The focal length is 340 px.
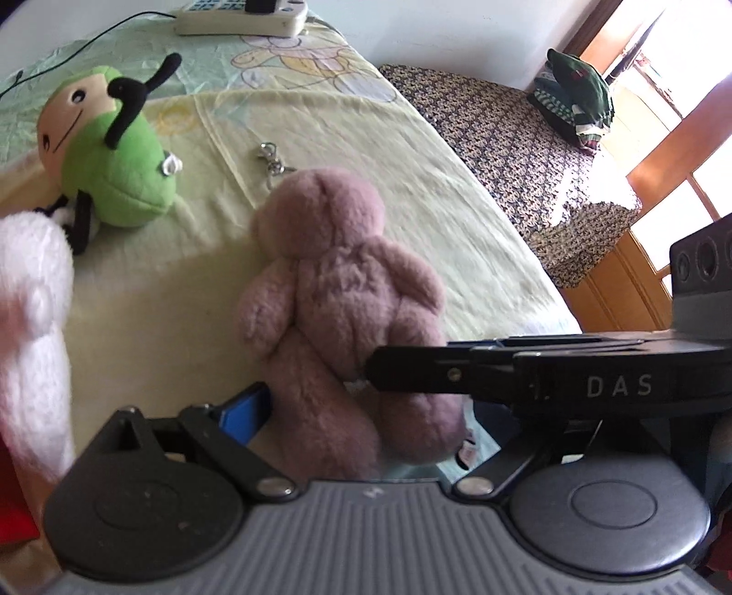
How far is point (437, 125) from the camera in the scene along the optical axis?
53.1 cm

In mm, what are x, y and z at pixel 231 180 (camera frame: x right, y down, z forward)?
(-97, -82, 200)

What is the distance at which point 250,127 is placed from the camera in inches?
8.91

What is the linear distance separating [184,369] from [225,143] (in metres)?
0.165

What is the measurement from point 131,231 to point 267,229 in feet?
0.311

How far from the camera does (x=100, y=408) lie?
0.392ft

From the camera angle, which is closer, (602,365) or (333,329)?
(602,365)

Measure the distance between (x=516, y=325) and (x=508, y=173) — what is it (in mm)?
426

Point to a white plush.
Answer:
(32,298)

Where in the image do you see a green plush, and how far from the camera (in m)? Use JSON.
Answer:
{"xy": [114, 169], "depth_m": 0.121}

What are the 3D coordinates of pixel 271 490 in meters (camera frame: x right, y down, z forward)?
(-0.021, 0.038, 0.059)

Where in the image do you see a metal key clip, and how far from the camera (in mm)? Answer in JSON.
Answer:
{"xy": [270, 158], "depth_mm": 216}

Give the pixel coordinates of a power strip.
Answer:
(238, 16)

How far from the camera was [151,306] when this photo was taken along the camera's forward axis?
15.1 centimetres

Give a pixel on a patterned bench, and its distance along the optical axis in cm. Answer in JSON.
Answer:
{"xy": [525, 151], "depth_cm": 60.9}

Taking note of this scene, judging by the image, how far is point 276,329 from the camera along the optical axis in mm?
134

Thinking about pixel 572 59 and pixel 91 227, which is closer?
pixel 91 227

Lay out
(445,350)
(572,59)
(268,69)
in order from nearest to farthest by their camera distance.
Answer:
(445,350) → (268,69) → (572,59)

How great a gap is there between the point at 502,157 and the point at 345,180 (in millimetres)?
522

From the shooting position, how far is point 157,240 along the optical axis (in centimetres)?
16.6

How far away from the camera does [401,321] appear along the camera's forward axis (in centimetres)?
13.8

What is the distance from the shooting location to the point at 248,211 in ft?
0.637
